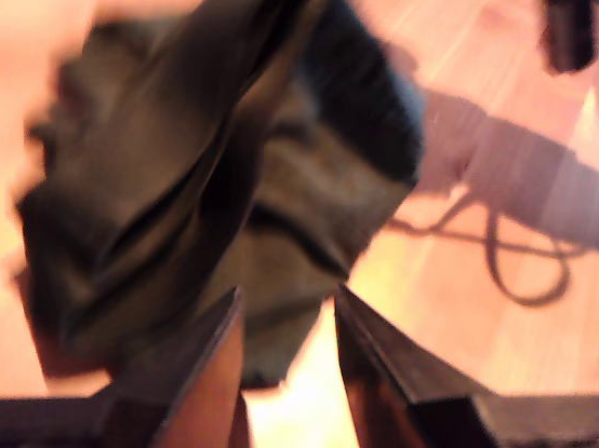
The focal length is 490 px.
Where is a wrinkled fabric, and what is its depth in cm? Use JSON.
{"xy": [200, 204], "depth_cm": 20.1}
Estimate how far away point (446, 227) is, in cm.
25.3
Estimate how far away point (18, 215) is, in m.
0.197
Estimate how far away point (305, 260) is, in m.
0.220
